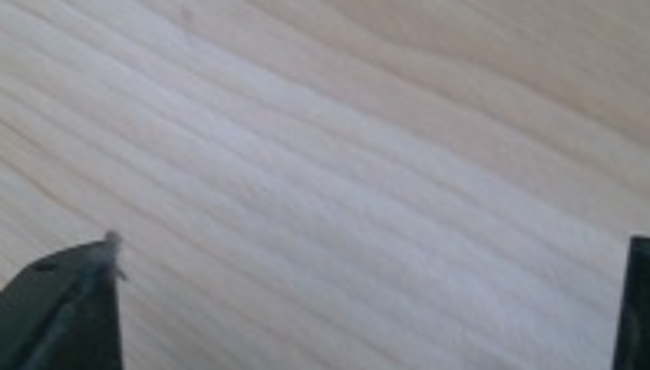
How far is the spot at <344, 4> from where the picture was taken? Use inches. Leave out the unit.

6.2

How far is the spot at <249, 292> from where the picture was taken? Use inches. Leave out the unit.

4.8

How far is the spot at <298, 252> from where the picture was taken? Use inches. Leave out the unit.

5.0

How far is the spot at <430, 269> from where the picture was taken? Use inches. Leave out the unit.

5.0

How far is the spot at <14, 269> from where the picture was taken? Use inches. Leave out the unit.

4.7

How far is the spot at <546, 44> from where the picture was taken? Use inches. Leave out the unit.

6.1

